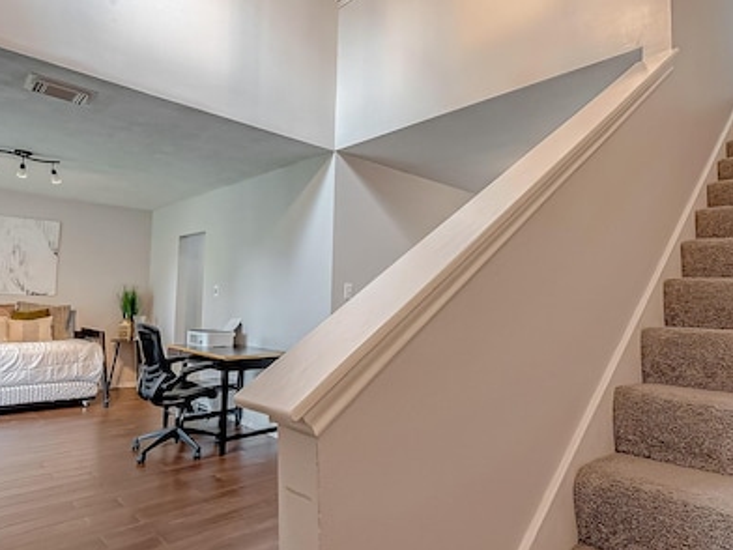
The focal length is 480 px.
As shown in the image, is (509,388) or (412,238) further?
(412,238)

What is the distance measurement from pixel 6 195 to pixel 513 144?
5613 mm

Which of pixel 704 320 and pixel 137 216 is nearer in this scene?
pixel 704 320

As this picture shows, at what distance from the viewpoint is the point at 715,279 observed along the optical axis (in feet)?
5.47

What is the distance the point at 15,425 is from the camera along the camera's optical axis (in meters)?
4.45

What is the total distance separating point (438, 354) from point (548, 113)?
8.32ft

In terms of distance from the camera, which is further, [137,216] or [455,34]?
[137,216]

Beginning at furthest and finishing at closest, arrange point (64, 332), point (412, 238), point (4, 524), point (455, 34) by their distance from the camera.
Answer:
point (64, 332) → point (412, 238) → point (455, 34) → point (4, 524)

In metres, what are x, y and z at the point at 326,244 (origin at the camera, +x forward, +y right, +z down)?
(3.84, -0.30, -0.24)

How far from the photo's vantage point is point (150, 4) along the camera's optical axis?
2.95m

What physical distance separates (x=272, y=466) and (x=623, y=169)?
9.36ft

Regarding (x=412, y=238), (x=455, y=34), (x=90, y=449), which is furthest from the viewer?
(x=412, y=238)

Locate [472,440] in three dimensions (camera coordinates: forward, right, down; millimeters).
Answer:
(953, 215, 331)

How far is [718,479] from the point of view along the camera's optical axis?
113cm

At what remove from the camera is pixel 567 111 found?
2.88m

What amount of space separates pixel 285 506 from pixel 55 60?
2.82 meters

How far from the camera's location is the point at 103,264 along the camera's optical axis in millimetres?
6306

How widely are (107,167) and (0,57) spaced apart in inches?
80.6

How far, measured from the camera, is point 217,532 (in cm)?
237

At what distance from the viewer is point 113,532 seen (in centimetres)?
239

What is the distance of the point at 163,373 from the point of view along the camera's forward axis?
363 centimetres

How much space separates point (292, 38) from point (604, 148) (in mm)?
2843

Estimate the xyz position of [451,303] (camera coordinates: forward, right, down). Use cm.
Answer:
(89, 16, 5)
